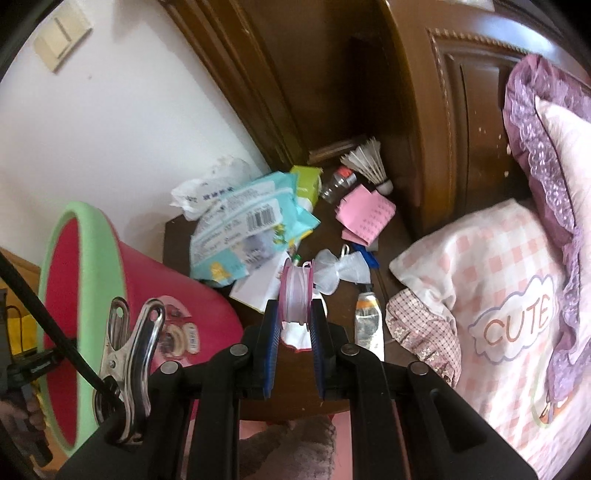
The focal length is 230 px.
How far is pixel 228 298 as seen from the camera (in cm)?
34.2

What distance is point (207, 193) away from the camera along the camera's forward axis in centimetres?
32.5

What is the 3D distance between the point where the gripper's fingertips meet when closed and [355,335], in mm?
177

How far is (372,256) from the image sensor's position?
11.73 inches

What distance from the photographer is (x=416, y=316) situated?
24.1 cm

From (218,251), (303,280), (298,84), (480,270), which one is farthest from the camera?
(218,251)

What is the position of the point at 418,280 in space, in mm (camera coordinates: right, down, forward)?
(145, 38, 245)

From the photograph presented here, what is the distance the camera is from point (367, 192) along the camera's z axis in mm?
313

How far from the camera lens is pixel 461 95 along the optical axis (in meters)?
0.147

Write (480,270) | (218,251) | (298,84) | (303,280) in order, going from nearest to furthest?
(303,280) < (480,270) < (298,84) < (218,251)

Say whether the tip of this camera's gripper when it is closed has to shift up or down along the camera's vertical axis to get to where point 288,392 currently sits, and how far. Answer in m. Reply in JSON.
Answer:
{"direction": "down", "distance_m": 0.165}

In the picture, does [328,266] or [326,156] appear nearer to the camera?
[328,266]

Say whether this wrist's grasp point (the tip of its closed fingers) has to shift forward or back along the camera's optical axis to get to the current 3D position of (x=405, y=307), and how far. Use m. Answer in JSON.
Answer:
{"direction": "forward", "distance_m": 0.118}

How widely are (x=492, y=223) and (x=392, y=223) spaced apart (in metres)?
0.149

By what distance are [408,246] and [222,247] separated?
0.859 feet

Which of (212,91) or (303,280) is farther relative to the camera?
(212,91)

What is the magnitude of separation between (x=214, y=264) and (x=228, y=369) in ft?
0.828

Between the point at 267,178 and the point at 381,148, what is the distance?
174 mm

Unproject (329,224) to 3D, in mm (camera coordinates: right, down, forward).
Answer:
(48, -36, 346)

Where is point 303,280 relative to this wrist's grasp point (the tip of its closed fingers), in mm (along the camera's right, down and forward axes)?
(2, -19, -10)

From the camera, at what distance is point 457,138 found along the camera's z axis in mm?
182

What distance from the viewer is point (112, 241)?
0.120 metres

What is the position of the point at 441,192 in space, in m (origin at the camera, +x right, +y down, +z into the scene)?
(0.174, -0.067, 0.230)

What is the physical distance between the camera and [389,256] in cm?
29.7

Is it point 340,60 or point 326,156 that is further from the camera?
point 326,156

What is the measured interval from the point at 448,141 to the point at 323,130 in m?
0.194

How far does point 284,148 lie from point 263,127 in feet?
0.177
